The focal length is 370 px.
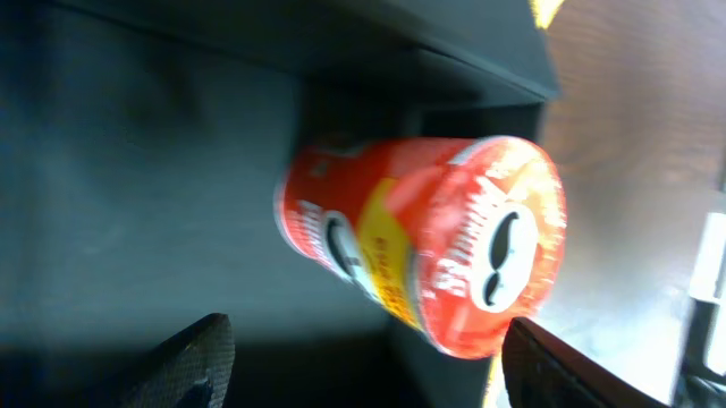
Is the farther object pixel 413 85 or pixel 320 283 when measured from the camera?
pixel 320 283

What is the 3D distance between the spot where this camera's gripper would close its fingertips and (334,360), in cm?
13.3

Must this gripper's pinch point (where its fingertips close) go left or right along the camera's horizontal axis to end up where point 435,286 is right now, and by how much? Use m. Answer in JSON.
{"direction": "right", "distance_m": 0.020}

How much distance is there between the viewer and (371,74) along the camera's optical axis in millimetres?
152

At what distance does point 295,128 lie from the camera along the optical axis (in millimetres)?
176

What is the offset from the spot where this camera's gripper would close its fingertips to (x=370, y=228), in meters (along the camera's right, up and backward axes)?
(0.002, 0.026, -0.017)

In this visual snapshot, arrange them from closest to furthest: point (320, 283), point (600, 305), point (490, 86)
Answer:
point (490, 86), point (320, 283), point (600, 305)

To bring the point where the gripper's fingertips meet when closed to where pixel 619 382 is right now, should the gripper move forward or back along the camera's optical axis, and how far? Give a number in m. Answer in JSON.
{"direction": "back", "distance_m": 0.034}

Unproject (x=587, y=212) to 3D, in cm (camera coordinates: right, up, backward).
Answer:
(22.2, -0.8, -36.7)

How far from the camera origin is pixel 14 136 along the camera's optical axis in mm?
120

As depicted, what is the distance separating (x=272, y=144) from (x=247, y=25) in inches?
2.37

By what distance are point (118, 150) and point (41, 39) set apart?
40 millimetres

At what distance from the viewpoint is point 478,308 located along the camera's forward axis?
115 millimetres

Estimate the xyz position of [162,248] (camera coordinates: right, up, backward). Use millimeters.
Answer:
(-84, -18, -152)

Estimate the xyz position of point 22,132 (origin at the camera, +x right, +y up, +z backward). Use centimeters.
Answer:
(-11.4, 2.4, -12.1)

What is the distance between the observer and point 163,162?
146 millimetres

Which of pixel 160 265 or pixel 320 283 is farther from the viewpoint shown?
pixel 320 283

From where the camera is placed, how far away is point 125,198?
0.14 meters

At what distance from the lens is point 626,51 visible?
14.06 inches

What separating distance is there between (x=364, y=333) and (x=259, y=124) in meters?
0.14

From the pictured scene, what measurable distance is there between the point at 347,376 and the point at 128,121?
7.00 inches

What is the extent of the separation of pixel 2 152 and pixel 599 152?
426mm

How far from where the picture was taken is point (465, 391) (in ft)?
0.59

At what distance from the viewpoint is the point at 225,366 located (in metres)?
0.09

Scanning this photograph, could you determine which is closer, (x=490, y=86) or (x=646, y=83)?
(x=490, y=86)

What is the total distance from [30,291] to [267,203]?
0.09m

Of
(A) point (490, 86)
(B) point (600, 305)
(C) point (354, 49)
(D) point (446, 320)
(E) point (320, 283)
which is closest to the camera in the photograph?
(D) point (446, 320)
